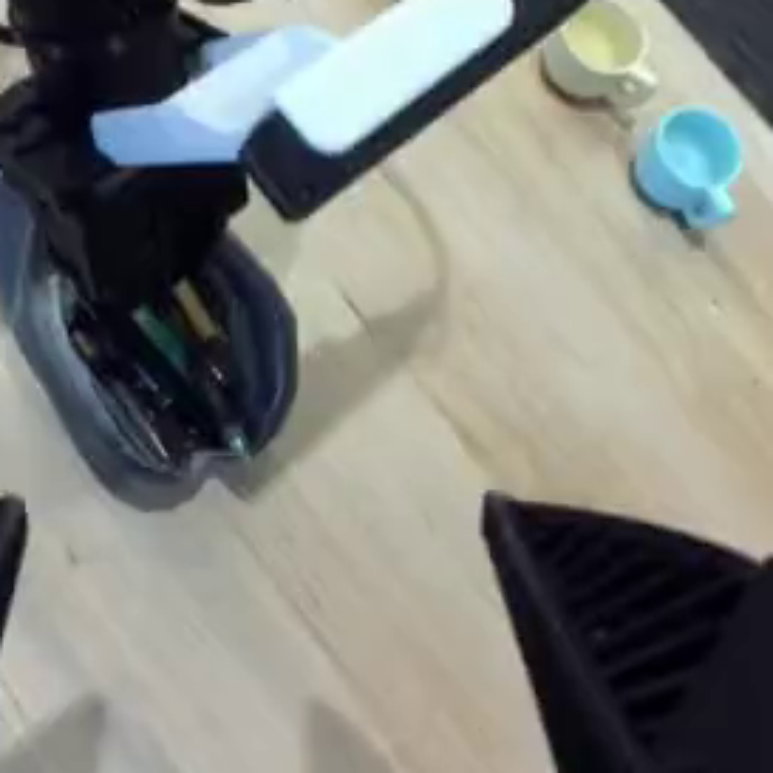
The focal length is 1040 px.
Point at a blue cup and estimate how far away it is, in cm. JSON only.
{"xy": [692, 154], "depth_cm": 63.3}
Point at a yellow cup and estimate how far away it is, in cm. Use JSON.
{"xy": [604, 49], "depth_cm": 64.1}
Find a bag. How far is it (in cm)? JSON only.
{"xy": [145, 400], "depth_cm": 52.3}
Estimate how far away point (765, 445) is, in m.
0.61
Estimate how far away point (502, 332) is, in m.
0.60
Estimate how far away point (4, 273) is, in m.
0.55
